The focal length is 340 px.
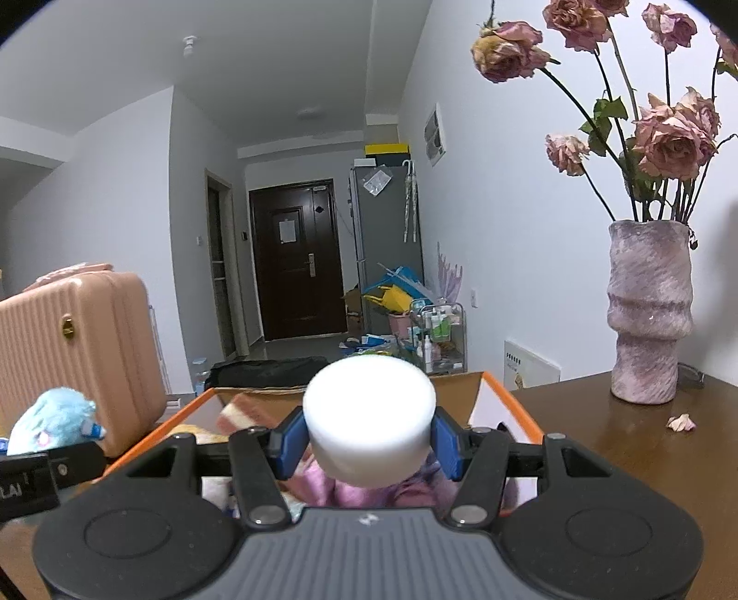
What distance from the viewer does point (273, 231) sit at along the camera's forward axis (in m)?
4.47

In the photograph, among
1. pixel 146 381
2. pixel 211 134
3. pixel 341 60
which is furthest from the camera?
pixel 211 134

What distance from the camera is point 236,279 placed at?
3.77m

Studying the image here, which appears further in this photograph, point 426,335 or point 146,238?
point 146,238

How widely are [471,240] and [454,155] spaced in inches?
20.05

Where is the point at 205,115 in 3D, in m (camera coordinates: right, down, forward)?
(-1.713, -2.267, 2.747)

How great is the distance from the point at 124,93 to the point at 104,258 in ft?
4.83

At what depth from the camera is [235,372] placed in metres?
1.17

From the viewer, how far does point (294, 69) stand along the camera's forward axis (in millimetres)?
2258

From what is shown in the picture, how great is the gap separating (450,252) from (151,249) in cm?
223.9

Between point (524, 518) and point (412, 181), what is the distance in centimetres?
301.0

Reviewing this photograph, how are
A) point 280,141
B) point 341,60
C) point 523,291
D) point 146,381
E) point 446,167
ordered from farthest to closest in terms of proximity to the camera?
1. point 280,141
2. point 341,60
3. point 446,167
4. point 523,291
5. point 146,381

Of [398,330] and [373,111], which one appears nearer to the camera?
[398,330]

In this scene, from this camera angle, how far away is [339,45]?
77.73 inches

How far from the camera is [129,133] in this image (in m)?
2.02

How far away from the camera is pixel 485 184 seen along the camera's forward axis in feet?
4.47

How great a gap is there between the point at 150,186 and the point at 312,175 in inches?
101.44

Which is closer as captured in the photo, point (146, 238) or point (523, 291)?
point (523, 291)

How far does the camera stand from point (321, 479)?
0.619 feet

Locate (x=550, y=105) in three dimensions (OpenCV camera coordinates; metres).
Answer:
(0.528, -0.668, 0.736)

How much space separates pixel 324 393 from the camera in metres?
0.13

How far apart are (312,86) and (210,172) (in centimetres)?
136.8

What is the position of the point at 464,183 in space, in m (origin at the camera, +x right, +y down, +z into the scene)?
(0.492, -0.781, 1.633)
